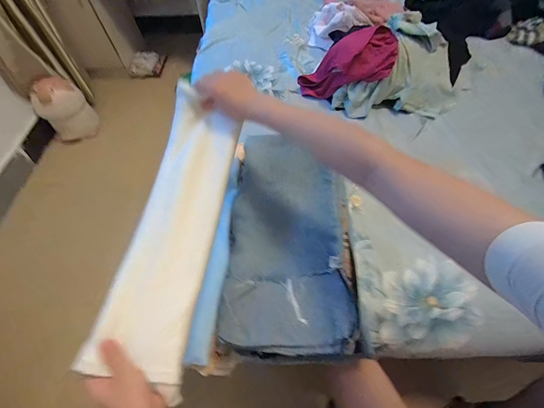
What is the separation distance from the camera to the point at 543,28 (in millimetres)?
926

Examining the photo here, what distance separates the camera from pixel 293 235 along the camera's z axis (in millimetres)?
501

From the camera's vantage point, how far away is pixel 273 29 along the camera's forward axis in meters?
1.139

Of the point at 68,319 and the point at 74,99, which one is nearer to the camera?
the point at 68,319

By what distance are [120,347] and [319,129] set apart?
393mm

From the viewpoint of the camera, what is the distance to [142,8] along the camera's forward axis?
5.175ft

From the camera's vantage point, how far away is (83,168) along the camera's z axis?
1190 millimetres

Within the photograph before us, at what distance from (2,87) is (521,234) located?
6.544 ft

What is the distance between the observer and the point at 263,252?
491 millimetres

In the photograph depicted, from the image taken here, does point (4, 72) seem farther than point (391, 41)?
Yes

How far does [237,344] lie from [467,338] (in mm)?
461

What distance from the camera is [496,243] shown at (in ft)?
0.681

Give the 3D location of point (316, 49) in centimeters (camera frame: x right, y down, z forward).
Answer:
(17.4, -60.9, 104.0)

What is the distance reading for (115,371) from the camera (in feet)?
1.099

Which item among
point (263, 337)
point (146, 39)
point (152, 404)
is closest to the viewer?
point (152, 404)

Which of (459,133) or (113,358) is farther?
(459,133)

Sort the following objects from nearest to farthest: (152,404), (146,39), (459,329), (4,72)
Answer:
(152,404) < (459,329) < (4,72) < (146,39)

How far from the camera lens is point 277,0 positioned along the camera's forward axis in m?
1.268

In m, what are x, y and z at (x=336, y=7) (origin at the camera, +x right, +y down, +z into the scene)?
(0.242, -0.737, 0.992)

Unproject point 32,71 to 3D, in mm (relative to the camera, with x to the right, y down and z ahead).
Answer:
(-1146, -634, 1263)

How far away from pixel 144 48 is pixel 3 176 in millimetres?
1089

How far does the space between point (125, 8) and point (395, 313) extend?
2033 millimetres

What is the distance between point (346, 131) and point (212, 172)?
0.786 ft
